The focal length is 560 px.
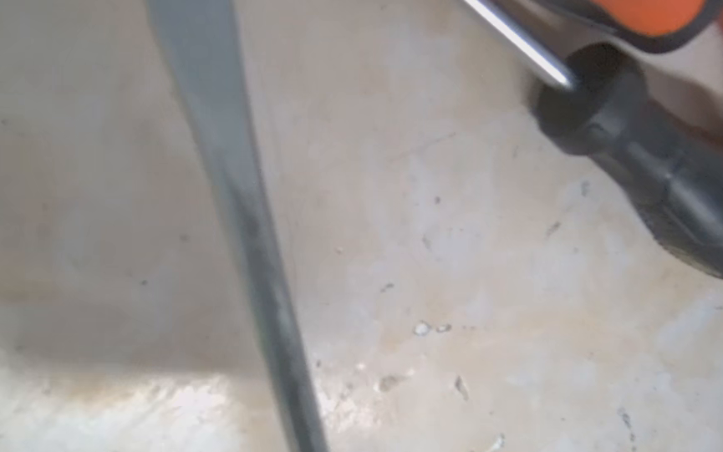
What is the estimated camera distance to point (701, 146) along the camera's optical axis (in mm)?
126

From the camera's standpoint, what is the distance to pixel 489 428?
154mm

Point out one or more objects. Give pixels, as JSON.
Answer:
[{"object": "yellow screwdriver", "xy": [255, 230]}]

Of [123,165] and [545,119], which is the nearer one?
[123,165]

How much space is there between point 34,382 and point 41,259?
0.023m

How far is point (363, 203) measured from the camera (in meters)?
0.118

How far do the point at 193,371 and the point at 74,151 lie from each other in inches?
1.84

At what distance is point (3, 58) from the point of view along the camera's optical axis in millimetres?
86

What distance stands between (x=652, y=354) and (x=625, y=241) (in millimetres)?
42

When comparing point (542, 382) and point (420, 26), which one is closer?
point (420, 26)

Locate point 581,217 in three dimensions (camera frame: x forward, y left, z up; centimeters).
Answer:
(14.4, -5.5, 0.1)

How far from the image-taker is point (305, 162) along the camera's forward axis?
0.362 feet

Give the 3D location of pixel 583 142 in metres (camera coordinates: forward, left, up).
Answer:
(0.117, -0.045, 0.015)

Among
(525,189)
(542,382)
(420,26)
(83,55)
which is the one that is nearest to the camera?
(83,55)

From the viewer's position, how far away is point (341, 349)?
12.7 cm

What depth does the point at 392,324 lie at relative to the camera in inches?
5.14

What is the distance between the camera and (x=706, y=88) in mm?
148

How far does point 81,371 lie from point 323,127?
6.4cm
